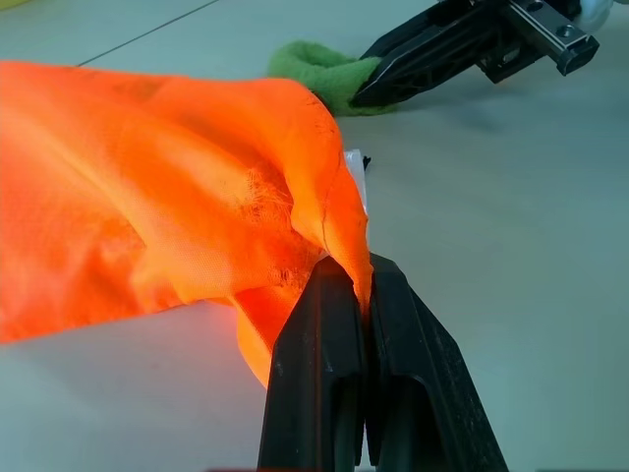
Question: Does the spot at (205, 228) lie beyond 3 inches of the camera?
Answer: yes

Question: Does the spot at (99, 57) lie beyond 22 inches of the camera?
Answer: no

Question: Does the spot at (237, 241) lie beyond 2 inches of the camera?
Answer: yes

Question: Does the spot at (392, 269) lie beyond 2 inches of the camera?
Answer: yes

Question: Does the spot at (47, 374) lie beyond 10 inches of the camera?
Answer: no

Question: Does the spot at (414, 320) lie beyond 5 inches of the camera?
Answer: no

